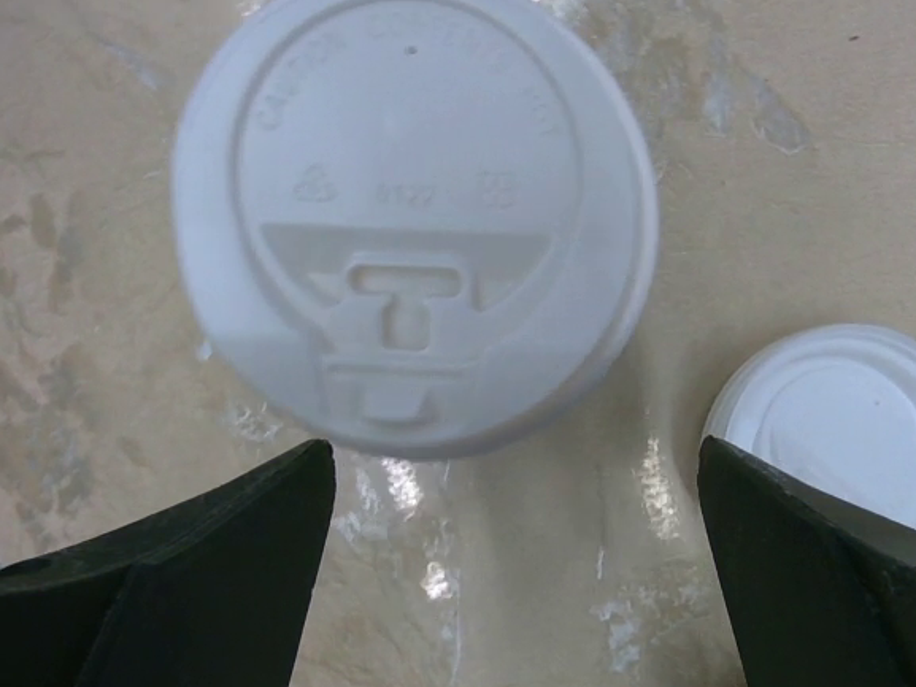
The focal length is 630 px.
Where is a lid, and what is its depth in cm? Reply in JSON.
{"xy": [413, 210], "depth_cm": 10.5}
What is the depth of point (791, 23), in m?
0.211
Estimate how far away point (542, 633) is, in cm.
24.1
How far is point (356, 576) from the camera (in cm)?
23.9
